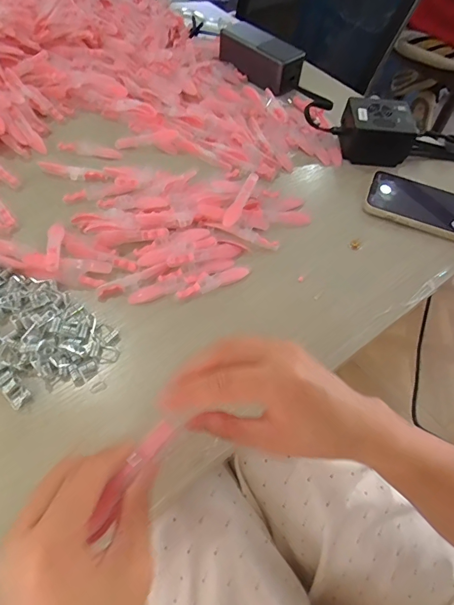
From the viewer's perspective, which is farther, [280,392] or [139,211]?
[139,211]

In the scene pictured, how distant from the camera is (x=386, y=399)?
3.813 feet

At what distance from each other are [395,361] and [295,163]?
0.835 meters

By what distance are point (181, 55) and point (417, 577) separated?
704 millimetres

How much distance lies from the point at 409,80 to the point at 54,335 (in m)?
1.743

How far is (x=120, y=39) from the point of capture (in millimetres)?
590

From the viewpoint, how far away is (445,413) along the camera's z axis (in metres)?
1.136

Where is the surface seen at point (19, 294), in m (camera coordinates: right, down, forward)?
(-0.187, -0.008, 0.364)

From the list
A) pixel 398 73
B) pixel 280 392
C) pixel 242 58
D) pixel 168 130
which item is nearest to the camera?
pixel 280 392

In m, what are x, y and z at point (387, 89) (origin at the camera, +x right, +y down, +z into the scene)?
(0.672, -0.893, 1.694)

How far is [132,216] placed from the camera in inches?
15.92

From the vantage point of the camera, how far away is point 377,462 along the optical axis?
0.259 metres

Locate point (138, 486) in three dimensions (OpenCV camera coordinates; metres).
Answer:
(-0.048, 0.100, 0.219)

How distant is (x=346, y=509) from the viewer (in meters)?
0.349

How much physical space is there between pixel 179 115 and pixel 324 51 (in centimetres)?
153.9

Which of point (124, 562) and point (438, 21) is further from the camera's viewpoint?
point (438, 21)

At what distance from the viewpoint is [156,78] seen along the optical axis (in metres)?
0.554

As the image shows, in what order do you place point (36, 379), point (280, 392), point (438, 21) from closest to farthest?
point (280, 392) < point (36, 379) < point (438, 21)

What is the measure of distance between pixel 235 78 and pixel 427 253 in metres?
0.379

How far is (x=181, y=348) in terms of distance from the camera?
355 millimetres

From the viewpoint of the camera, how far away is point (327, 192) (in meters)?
0.465

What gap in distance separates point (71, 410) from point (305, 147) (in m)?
0.408

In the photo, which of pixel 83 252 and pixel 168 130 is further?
pixel 168 130
